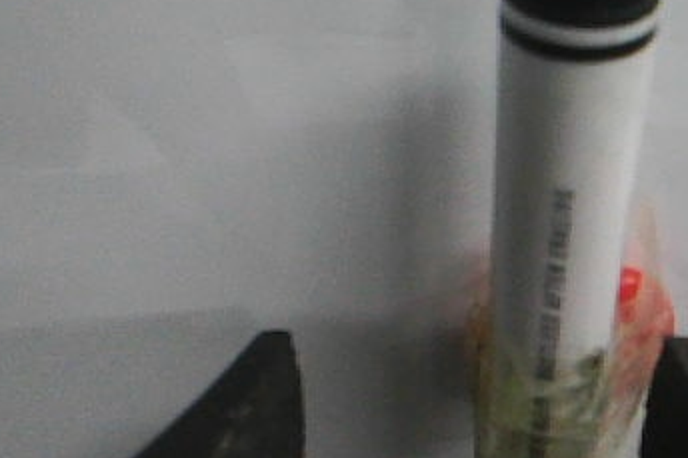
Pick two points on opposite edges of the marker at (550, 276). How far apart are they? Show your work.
Real size ≈ 1.4 cm
Endpoints: (493, 273), (617, 281)
Size in the image = √((617 - 493)² + (281 - 273)²) = 124 px
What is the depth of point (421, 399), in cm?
14.7
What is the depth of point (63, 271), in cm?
11.6
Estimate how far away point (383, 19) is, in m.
0.109
